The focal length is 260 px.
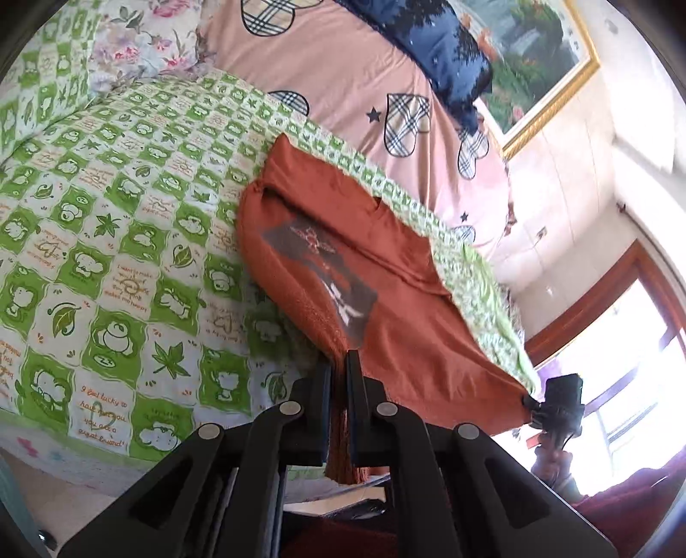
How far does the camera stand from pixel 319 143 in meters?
0.596

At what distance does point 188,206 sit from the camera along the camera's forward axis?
0.779ft

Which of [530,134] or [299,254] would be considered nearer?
[299,254]

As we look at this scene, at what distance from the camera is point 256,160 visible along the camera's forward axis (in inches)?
15.77

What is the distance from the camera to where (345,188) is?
1.782 feet

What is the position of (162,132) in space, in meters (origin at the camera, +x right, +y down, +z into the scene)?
(-0.243, -0.217, 0.261)

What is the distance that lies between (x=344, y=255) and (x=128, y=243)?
0.941ft

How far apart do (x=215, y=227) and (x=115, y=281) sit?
0.422 ft

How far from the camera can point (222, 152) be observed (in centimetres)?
34.4

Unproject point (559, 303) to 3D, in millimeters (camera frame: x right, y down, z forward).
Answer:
(1863, 126, 1633)

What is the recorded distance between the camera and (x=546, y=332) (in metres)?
1.680

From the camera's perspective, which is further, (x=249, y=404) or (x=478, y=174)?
(x=478, y=174)

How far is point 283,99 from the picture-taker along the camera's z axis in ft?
1.757

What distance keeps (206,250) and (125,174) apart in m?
0.134

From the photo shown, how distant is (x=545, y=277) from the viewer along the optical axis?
176.2cm

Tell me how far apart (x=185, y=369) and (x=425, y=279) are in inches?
20.01

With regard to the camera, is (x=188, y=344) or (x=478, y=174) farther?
(x=478, y=174)
